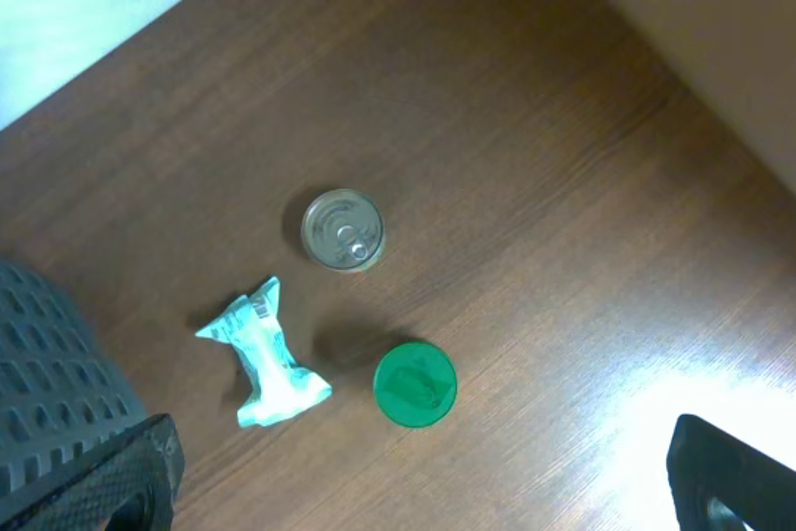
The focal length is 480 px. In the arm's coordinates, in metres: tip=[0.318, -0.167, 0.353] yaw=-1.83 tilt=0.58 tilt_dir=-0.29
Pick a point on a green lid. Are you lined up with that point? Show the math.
Green lid: at (417, 378)
Where the gripper would land: (423, 365)
Gap right in the image: about -0.005 m
Gap up in the image: about -0.010 m
Image right, in the arm's axes = (cos(yaw), sin(yaw)) = (cos(-1.83), sin(-1.83)) = (-0.256, -0.967)
Image up, in the arm's axes = (-sin(yaw), cos(yaw)) = (0.967, -0.256)
Move = gap right * image right + gap up * image up = -0.005 * (-0.256, -0.967) + (-0.010) * (0.967, -0.256) = (-0.008, 0.007) m
New position = tip + move = (0.318, -0.167) + (-0.008, 0.007) = (0.310, -0.160) m
Length of the move = sqrt((-0.008)^2 + 0.007^2) = 0.011 m
Lined up (within 0.02 m)? 0.011 < 0.02, so yes
